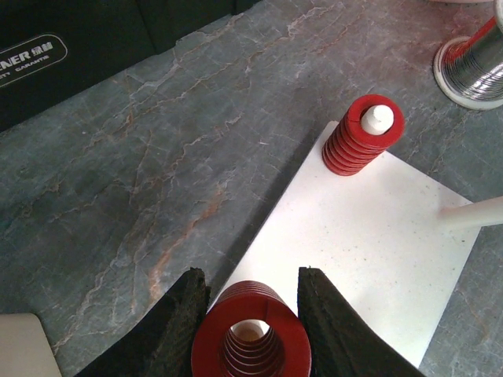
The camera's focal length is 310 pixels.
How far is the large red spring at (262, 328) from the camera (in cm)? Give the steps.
Physical size: about 2.5 cm
Edge pixels: (200, 328), (304, 328)
Size in the image = 304 - 200 = 104 px
Distance from the camera = focal length * physical size / size in the image = 310 * 2.5 / 104 = 7.5 cm
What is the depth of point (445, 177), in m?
0.219
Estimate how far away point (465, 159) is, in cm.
22.3
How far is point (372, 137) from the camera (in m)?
0.151
